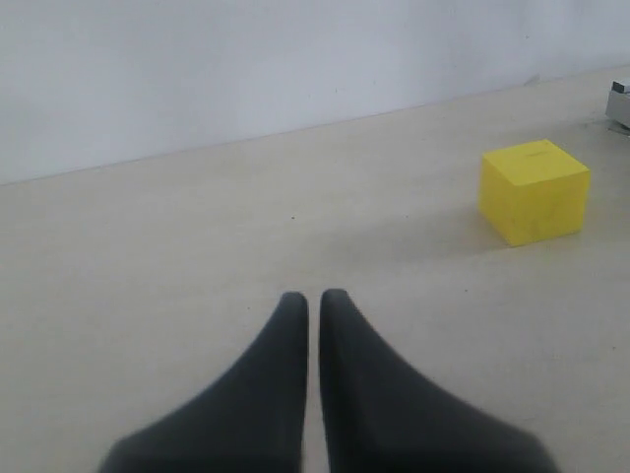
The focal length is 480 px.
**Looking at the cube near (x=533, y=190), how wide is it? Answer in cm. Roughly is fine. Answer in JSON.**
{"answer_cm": 9}

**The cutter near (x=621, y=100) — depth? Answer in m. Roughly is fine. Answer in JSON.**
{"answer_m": 0.53}

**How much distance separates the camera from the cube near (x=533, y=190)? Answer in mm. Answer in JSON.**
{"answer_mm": 366}

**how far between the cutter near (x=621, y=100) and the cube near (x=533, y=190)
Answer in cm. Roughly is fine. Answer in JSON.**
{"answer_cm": 26}

